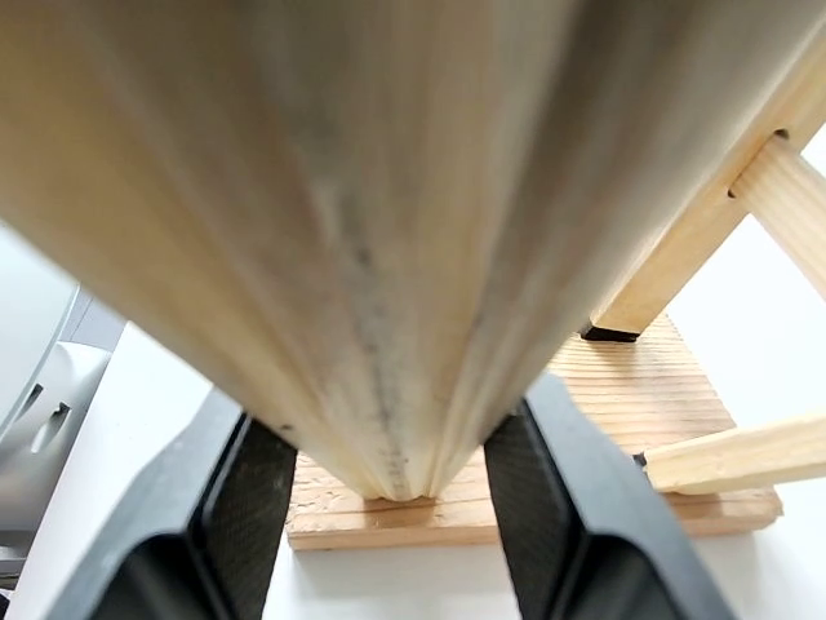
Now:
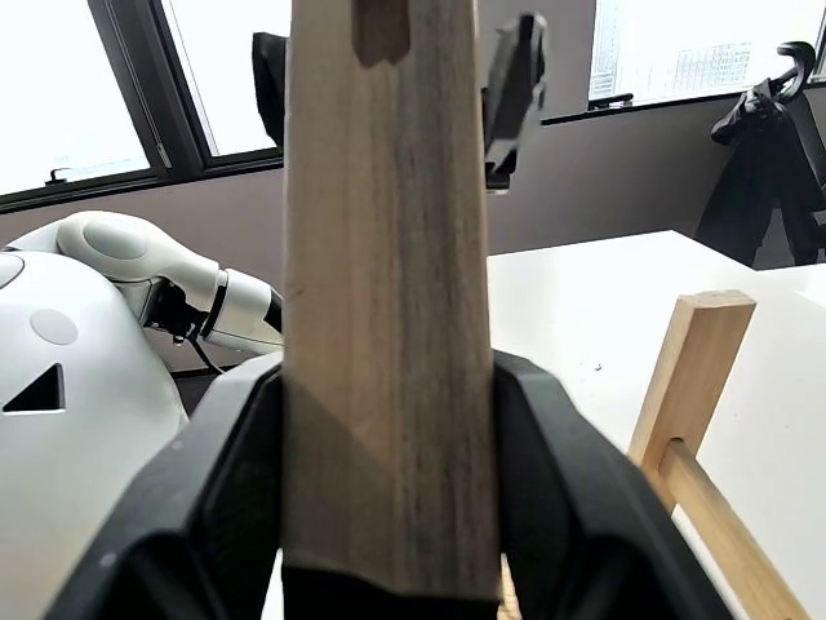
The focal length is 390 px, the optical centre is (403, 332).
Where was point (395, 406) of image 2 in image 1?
moved
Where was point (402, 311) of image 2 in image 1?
moved
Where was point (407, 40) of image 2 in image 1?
moved
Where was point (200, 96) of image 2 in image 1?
out of view
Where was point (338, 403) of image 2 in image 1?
moved
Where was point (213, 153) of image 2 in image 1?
out of view
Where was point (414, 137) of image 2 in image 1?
moved
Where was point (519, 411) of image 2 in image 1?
on the gripper
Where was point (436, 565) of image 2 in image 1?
moved
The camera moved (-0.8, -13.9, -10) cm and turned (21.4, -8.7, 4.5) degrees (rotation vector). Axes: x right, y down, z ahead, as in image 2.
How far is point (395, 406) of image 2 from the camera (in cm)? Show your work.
Same point in image 1: it moved, so can't triangulate
Depth by eye ≈ 7.6 cm
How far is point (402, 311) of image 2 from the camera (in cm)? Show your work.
Same point in image 1: it moved, so can't triangulate
Depth by eye ≈ 7.8 cm
